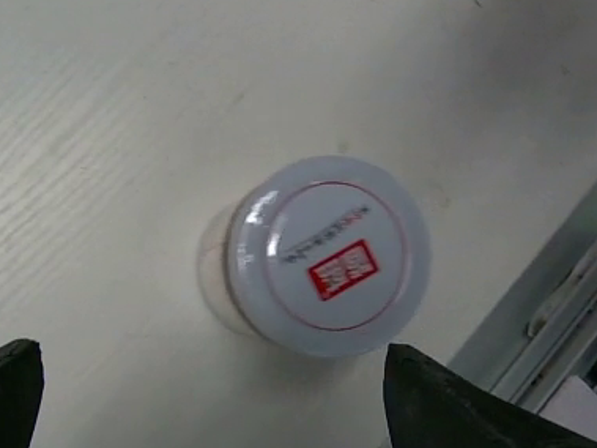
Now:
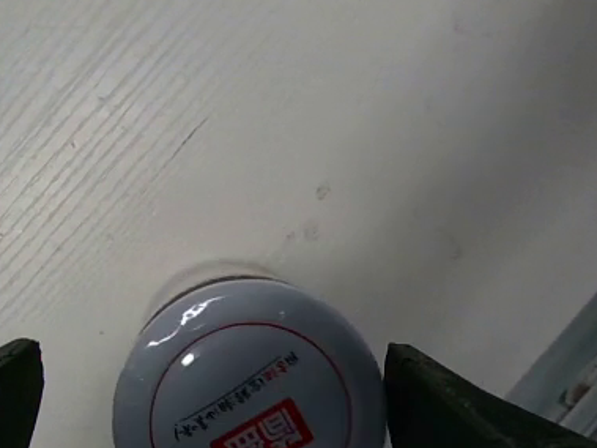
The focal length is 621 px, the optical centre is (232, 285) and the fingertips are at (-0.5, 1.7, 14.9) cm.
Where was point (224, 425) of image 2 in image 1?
[317, 256]
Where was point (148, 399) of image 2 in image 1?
[261, 250]
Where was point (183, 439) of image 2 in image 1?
[288, 264]
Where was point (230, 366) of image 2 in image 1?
[321, 213]
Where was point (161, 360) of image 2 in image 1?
[262, 225]
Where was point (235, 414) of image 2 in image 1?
[325, 248]
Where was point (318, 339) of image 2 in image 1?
[382, 197]
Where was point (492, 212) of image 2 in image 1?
[468, 170]
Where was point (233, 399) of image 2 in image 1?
[323, 238]
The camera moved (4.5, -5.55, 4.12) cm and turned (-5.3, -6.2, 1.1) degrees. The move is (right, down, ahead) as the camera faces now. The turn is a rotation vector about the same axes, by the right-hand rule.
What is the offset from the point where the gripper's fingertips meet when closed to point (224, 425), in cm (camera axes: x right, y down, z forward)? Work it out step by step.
In image 1: (317, 256)
Lens distortion: small
With the camera's turn undone = (317, 256) rotated by (5.3, 6.2, -1.1) degrees = (387, 194)
Parallax in y = 194 - 425 = -231 px
Pixels from centre = 194 - 285 = -91 px
Depth = (focal length · move down - pixels from centre · move ahead) / parallax = (621 · (-5.55) - (-91) · 4.12) / (-231) = (-3446.55 - (-374.92)) / (-231) = -3071.63 / (-231) = 13.3 cm
Right of the camera = (x - centre x) · depth / focal length = (224 - 232) · 13.3 / 621 = -0.2 cm
Down from the camera = (y - centre y) · depth / focal length = (425 - 285) · 13.3 / 621 = 3.0 cm
From the fingertips = (right, down, depth) - fingertips = (-0.2, 3.0, 13.3) - (-0.5, 1.7, 14.9) = (0.3, 1.3, -1.6) cm
Is that point where the fingertips would close? yes
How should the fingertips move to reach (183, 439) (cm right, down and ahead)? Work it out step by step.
In image 1: (288, 264)
Lens distortion: small
With the camera's turn undone = (288, 264) rotated by (5.3, 6.2, -1.1) degrees = (356, 204)
Parallax in y = 204 - 439 = -235 px
Pixels from centre = 204 - 285 = -81 px
Depth = (focal length · move down - pixels from centre · move ahead) / parallax = (621 · (-5.55) - (-81) · 4.12) / (-235) = (-3446.55 - (-333.72)) / (-235) = -3112.83 / (-235) = 13.2 cm
Right of the camera = (x - centre x) · depth / focal length = (183 - 232) · 13.2 / 621 = -1.0 cm
Down from the camera = (y - centre y) · depth / focal length = (439 - 285) · 13.2 / 621 = 3.3 cm
From the fingertips = (right, down, depth) - fingertips = (-1.0, 3.3, 13.2) - (-0.5, 1.7, 14.9) = (-0.5, 1.6, -1.7) cm
Is that point where the fingertips would close? yes
